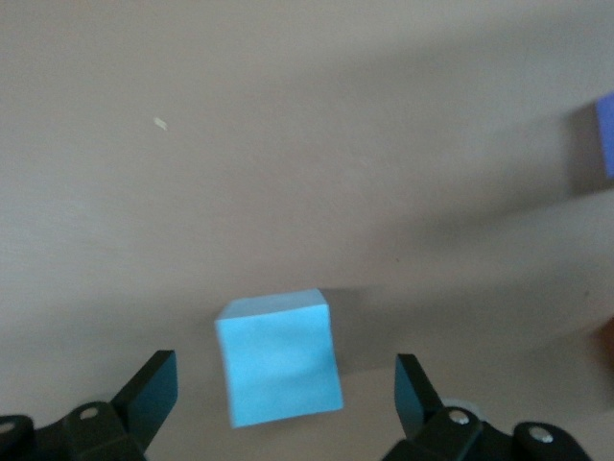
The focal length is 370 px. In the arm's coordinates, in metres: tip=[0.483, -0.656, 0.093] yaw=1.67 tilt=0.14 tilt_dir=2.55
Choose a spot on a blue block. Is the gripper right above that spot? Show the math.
Blue block: pixel (275, 336)
Going straight down, the gripper lands at: (285, 363)
Offset right in the picture ≈ -0.005 m
Offset up in the picture ≈ 0.014 m
Picture right, in the arm's axes = (cos(yaw), sin(yaw)) = (cos(1.67), sin(1.67)) = (-0.099, 0.995)
Picture up, in the arm's axes = (-sin(yaw), cos(yaw)) = (-0.995, -0.099)
Move = offset right · picture right + offset up · picture up = -0.005 · (-0.099, 0.995) + 0.014 · (-0.995, -0.099) = (-0.013, -0.006) m
New position = tip + move = (0.483, -0.656) + (-0.013, -0.006) = (0.470, -0.662) m
Length of the move = √((-0.013)² + (-0.006)²) = 0.014 m
Lined up (within 0.02 m)? 0.014 < 0.02, so yes
